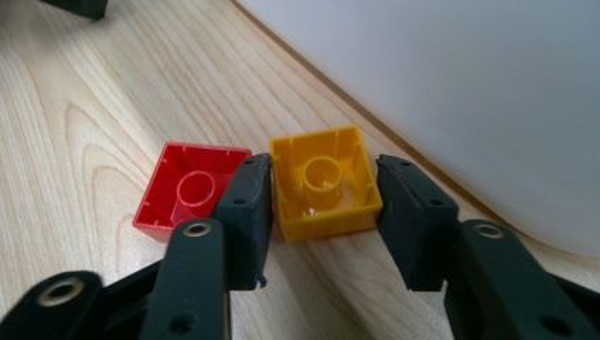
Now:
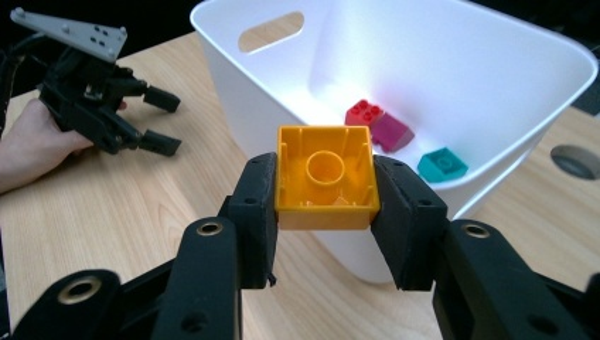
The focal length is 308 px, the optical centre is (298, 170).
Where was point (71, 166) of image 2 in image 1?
out of view
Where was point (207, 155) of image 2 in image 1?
[165, 15]
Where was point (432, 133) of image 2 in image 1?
out of view
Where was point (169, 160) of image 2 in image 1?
[92, 27]
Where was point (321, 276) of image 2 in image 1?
hidden
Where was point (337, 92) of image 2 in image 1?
out of view
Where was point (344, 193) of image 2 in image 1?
moved
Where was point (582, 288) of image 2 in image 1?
out of view
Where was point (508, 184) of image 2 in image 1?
out of view
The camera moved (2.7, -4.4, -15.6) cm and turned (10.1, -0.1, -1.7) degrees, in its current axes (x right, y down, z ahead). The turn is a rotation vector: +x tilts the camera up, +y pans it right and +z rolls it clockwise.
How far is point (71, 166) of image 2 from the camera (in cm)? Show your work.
In image 1: out of view, so can't triangulate
Depth ≈ 35.6 cm
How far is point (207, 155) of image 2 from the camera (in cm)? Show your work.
In image 1: (165, 15)
Lens distortion: small
Without the rotation = (165, 15) rotated by (-10.1, 0.1, 1.7) degrees = (178, 75)
Shift in y = 75 - 155 = -80 px
Pixels from centre = 75 - 170 = -95 px
Depth = (focal length × move down - pixels from centre × move ahead) / shift = (308 × (-4.4) - (-95) × (-15.6)) / (-80) = (-1355.2 - 1482) / (-80) = -2837.2 / (-80) = 35.5 cm
